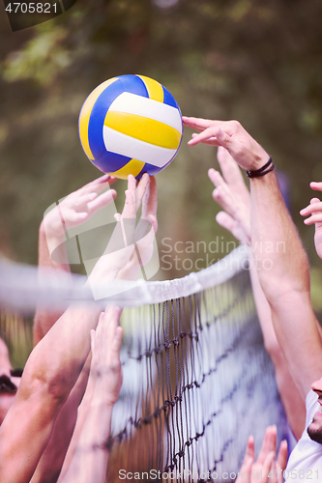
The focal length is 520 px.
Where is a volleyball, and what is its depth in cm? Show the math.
Pixel: (131, 127)
Edge pixels: (79, 118), (181, 134)
Apparent span = √((181 − 79)² + (134 − 118)²) = 103 px
Real span ≈ 21.0 cm
Depth = focal length × real span ÷ apparent span = 520 × 21.0 ÷ 103 = 106.0 cm
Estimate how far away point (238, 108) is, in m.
1.52
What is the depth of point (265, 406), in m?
1.34
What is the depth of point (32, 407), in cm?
108.8
